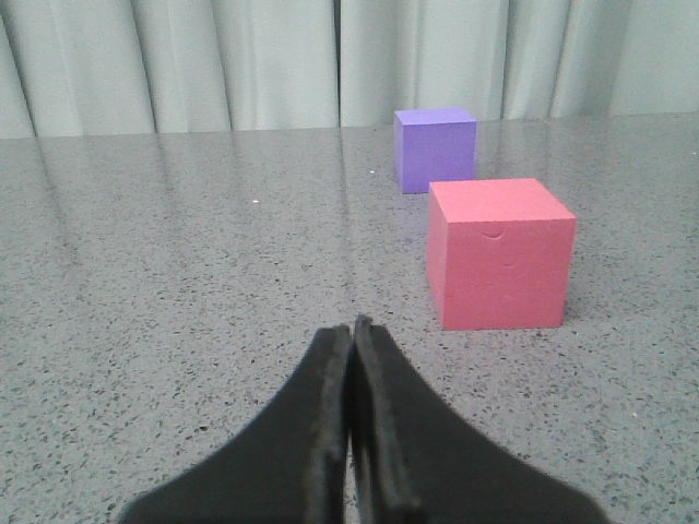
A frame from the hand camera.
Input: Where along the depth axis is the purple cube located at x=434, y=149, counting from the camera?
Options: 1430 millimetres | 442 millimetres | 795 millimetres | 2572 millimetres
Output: 442 millimetres
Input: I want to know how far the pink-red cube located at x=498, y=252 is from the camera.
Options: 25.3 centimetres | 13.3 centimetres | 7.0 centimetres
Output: 25.3 centimetres
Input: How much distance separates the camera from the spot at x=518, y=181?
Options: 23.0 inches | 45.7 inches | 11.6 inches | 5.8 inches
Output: 11.6 inches
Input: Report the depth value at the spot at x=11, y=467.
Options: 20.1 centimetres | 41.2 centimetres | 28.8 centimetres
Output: 20.1 centimetres
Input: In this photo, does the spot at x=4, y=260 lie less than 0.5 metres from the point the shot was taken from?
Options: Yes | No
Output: Yes
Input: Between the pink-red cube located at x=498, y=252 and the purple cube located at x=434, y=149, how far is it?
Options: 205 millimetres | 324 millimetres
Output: 205 millimetres
